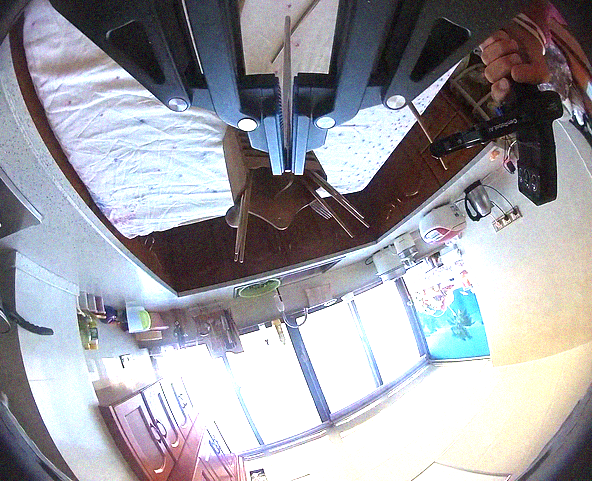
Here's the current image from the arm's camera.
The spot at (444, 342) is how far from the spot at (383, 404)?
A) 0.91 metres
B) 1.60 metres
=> A
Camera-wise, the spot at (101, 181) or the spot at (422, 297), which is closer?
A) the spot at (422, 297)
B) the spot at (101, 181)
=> B
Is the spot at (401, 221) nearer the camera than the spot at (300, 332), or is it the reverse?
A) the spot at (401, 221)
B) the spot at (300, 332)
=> A
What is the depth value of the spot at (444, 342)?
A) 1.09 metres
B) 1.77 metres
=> B
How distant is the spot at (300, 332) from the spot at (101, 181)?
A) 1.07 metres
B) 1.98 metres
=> B
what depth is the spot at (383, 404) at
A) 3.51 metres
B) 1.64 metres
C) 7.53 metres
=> B
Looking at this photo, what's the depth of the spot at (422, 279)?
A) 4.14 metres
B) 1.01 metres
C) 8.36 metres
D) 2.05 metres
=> D
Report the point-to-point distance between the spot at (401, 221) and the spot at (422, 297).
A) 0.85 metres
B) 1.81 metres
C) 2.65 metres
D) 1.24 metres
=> D
